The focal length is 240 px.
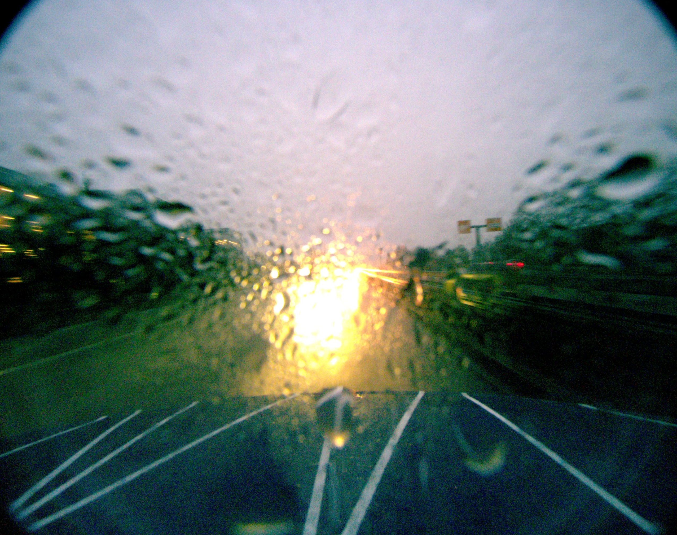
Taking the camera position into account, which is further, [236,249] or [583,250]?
[236,249]

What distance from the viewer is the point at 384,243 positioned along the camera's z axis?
80.1 ft

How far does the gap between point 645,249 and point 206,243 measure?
60537 millimetres

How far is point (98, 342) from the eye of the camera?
249 inches

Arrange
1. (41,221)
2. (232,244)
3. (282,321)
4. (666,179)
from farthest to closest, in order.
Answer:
1. (232,244)
2. (666,179)
3. (41,221)
4. (282,321)

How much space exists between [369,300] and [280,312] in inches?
179

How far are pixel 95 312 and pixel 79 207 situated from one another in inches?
713

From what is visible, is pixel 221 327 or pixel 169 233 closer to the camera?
pixel 221 327

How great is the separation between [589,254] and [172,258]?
52.7 m

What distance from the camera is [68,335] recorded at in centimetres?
729

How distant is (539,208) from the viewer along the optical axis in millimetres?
44868

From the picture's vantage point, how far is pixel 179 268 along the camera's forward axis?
36450mm

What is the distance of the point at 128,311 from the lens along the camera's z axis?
11535mm

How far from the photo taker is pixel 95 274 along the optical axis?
82.4ft

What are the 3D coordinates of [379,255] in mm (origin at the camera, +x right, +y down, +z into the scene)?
(4179, -1248, 24509)

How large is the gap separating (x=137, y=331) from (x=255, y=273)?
75.0 meters

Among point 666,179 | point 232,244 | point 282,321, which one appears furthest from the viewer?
point 232,244

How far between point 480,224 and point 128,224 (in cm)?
4308

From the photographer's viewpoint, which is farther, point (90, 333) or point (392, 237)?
point (392, 237)

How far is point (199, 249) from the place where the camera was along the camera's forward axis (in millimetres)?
48338

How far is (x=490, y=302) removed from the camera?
19.5ft

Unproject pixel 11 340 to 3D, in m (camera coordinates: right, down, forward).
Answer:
(-9.22, 2.05, 6.89)

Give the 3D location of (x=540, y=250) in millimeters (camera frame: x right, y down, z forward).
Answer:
(33267, -2855, 39331)
